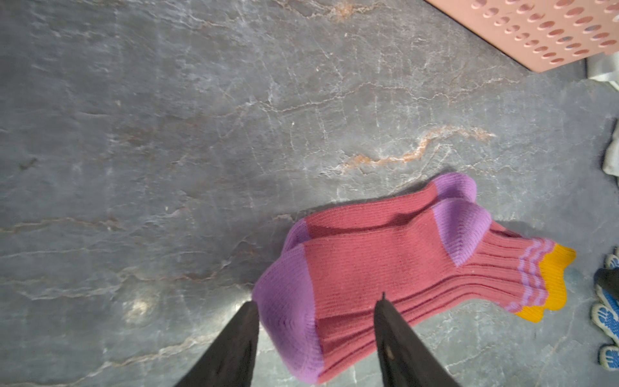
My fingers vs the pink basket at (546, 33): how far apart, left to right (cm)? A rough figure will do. 20 centimeters right
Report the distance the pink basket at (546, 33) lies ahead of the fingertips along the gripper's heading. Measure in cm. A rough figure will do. 16 centimeters
